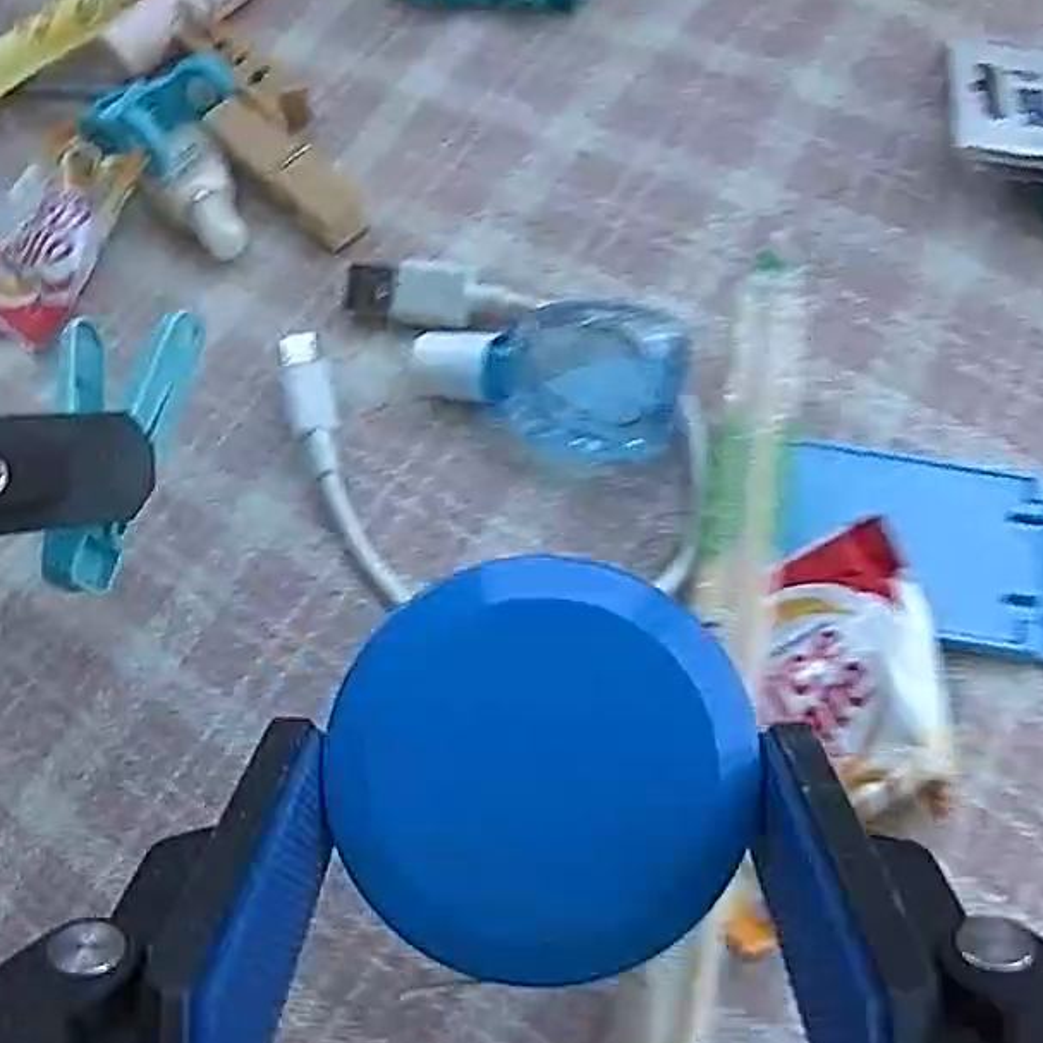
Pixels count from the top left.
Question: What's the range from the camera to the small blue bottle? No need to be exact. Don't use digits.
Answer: Twenty centimetres

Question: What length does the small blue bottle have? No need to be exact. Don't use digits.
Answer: Five centimetres

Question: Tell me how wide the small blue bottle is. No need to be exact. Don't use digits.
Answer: Three centimetres

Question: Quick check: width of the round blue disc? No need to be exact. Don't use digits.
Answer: Five centimetres

